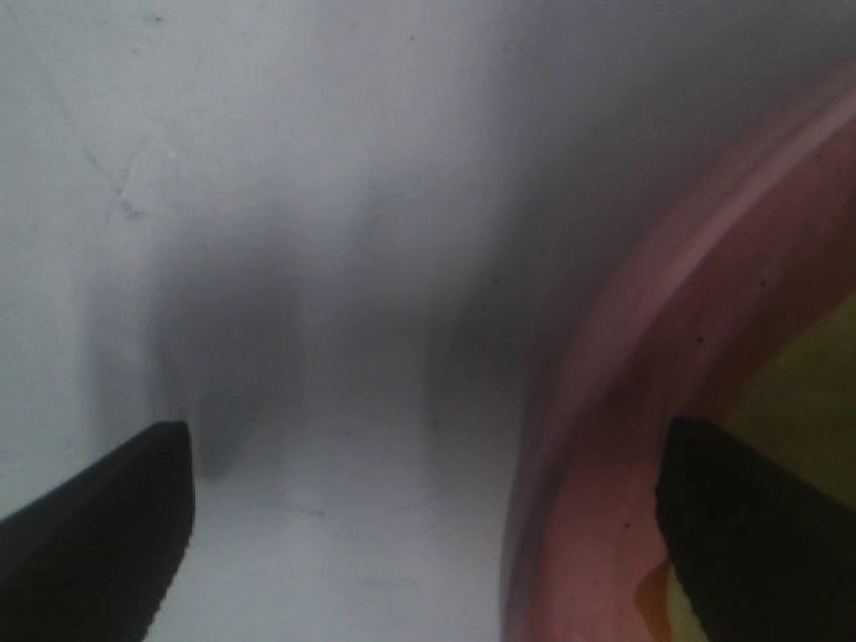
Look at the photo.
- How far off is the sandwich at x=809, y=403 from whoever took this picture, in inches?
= 4.7
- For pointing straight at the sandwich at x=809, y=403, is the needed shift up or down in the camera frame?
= up
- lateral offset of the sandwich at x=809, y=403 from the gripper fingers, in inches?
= right: 2.7
